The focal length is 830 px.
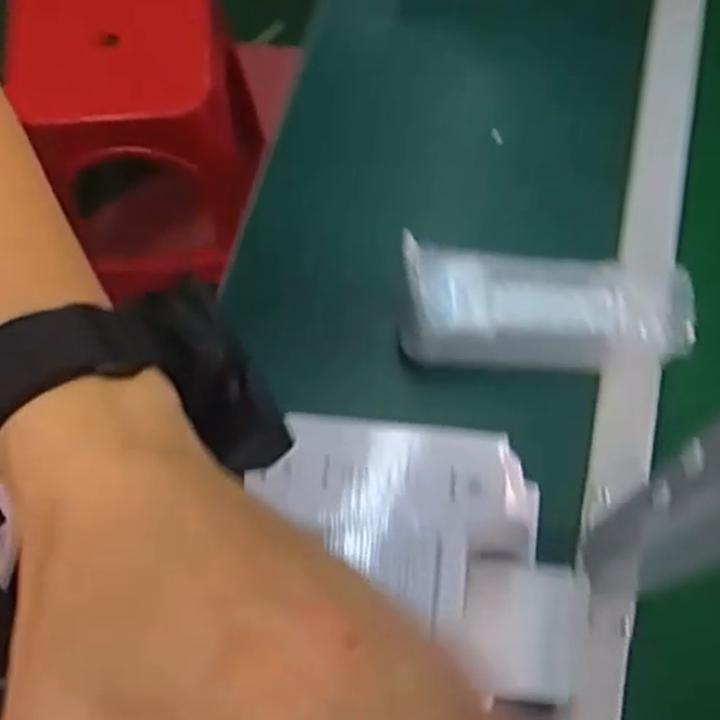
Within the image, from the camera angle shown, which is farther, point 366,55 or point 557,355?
point 366,55

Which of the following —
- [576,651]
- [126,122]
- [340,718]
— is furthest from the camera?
[126,122]

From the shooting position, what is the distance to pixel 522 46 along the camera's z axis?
2.668 ft

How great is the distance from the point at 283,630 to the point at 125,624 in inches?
1.47

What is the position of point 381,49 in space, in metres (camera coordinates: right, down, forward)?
(0.022, -0.314, 0.836)

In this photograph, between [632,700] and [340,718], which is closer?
[340,718]

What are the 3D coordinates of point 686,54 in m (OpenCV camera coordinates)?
(0.310, -0.289, 0.774)

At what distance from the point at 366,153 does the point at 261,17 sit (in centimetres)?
112.1

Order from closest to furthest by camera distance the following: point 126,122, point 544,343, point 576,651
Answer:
point 576,651 < point 544,343 < point 126,122

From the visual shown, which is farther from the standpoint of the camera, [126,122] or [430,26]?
[126,122]

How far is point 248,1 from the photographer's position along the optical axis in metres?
1.831

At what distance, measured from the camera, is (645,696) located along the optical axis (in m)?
0.713

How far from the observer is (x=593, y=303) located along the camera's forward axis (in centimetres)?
57.0

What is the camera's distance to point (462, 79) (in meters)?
0.831

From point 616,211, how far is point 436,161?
19.0 centimetres

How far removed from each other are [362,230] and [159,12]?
52.3 cm

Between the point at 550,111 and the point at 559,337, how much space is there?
33.5cm

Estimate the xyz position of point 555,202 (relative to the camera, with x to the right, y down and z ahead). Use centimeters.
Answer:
(19.9, -16.1, 83.8)

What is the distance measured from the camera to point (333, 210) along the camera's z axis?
88.7 cm

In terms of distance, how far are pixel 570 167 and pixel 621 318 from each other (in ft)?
1.029

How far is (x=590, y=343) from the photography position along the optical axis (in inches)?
22.80

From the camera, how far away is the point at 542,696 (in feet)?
1.527

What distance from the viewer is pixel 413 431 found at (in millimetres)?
529
